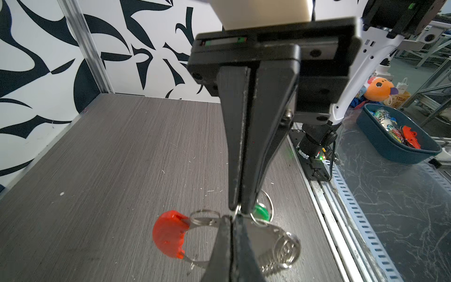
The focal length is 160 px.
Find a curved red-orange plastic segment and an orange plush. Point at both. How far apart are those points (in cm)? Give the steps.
Curved red-orange plastic segment: at (169, 227), depth: about 12.3 cm
Orange plush: at (379, 90), depth: about 71.2 cm
Gap in the image plane: about 76.3 cm
Depth gap = 71.2 - 12.3 = 58.9 cm
Distance = sqrt(gap in the image plane^2 + depth gap^2) = sqrt(76.3^2 + 58.9^2) = 96.4 cm
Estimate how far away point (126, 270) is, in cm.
28.0
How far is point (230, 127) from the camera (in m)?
0.089
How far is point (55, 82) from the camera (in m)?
0.476
